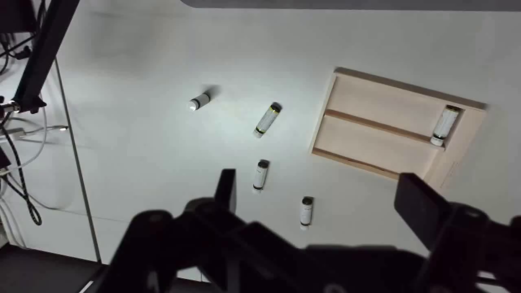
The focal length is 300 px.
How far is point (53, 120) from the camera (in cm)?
77.5
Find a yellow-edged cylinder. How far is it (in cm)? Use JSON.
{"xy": [267, 119], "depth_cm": 64.3}
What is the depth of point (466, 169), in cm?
61.1
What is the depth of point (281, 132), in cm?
66.7
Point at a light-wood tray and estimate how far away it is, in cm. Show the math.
Pixel: (458, 143)
Edge pixels: (321, 110), (468, 149)
Span in pixels = √((468 - 321)² + (149 - 110)²) = 152 px
Real span ≈ 28.7 cm
Distance = focal length · real span / span in pixels = 300 · 28.7 / 152 = 56.6 cm
